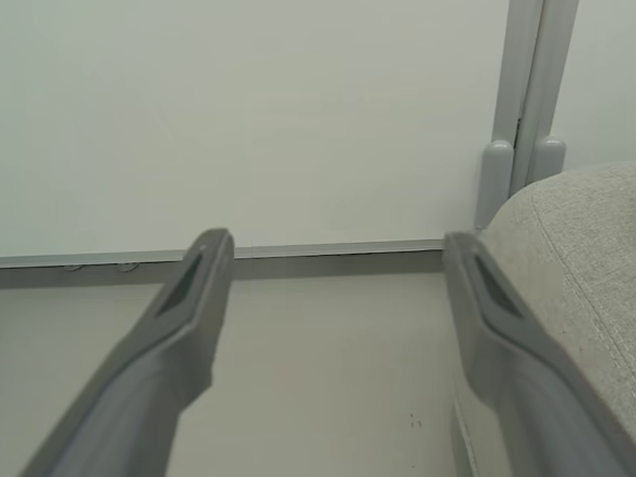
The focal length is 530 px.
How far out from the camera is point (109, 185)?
2.370ft

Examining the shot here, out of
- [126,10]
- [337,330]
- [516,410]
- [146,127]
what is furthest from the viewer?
[337,330]

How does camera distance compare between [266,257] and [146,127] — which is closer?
[146,127]

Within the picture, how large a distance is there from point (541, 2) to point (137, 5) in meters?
0.47

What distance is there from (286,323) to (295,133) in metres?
0.27

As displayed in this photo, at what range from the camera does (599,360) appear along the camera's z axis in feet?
0.97

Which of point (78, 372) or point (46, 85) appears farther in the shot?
point (78, 372)

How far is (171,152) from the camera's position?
0.69 m

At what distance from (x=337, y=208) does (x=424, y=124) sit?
17.0cm

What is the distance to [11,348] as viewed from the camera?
29.87 inches

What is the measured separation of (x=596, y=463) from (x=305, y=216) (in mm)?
695

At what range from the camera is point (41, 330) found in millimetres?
783

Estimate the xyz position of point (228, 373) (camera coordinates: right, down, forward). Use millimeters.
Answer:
(-116, 175, 697)

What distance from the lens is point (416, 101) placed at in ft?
2.15

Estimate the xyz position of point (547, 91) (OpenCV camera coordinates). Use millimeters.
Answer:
(288, -184, 648)

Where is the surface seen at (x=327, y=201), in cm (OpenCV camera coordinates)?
(1.4, -5.2, 74.1)

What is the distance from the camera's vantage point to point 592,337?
309 mm

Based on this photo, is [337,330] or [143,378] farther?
[337,330]

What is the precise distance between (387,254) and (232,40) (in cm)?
42.8

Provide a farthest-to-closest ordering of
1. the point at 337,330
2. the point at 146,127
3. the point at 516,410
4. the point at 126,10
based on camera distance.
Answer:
the point at 337,330, the point at 146,127, the point at 126,10, the point at 516,410

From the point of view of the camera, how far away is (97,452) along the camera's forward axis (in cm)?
6.5

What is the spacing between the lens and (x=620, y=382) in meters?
0.28

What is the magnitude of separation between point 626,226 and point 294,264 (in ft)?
1.88
